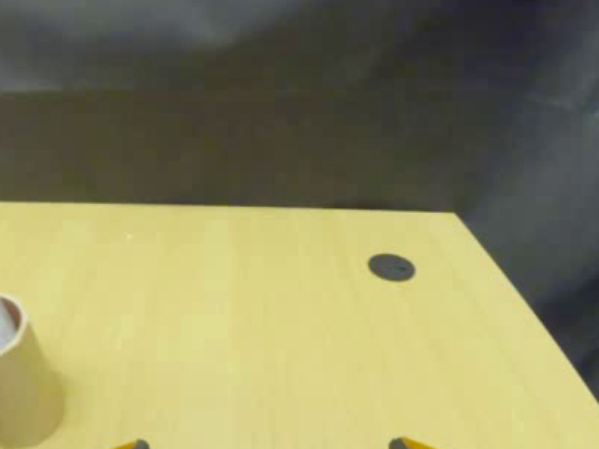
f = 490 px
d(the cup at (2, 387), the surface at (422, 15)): 22 in
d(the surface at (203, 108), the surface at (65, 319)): 12 in
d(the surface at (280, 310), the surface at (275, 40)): 13 in
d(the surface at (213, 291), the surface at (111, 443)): 8 in
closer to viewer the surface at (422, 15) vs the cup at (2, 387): the cup at (2, 387)
